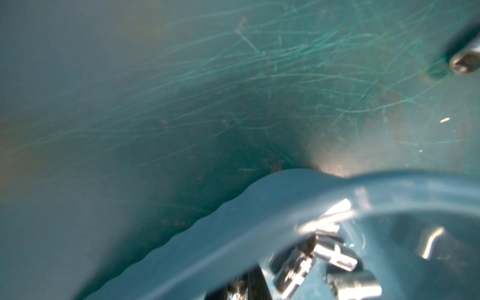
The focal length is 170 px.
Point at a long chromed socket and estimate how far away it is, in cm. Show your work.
Pixel: (355, 285)
Edges: (330, 288), (379, 283)
Size in pixels = sqrt((379 - 330)^2 + (288 - 283)^2) = 49 px
Real size: about 2.9 cm
Depth = focal length * real size / size in pixels = 170 * 2.9 / 49 = 10.1 cm
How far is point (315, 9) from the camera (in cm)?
7.8
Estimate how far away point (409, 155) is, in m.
0.091
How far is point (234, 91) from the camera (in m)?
0.085
